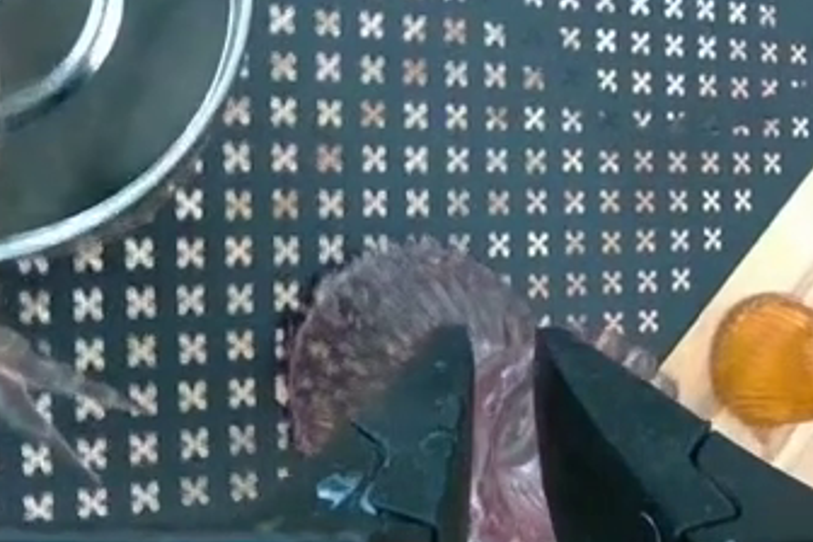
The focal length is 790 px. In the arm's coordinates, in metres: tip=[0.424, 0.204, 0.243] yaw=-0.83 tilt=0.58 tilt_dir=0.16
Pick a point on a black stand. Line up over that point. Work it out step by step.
Black stand: at (623, 68)
Spot straight below the gripper: (353, 367)
Offset right in the image ~ 0.076 m
Offset up in the image ~ 0.083 m
Image right, in the arm's axes = (cos(yaw), sin(yaw)) = (cos(-0.83), sin(-0.83)) = (0.675, -0.738)
Image up, in the arm's axes = (-sin(yaw), cos(yaw)) = (0.738, 0.675)
Move = offset right * image right + offset up * image up = 0.076 * (0.675, -0.738) + 0.083 * (0.738, 0.675) = (0.113, 0.000) m
Goal = tip + move = (0.424, 0.204) + (0.113, 0.000) = (0.537, 0.204) m
Length of the move = sqrt(0.113**2 + 0.000**2) = 0.113 m
Lined up before moving (within 0.02 m)? 0.113 >= 0.02, so no
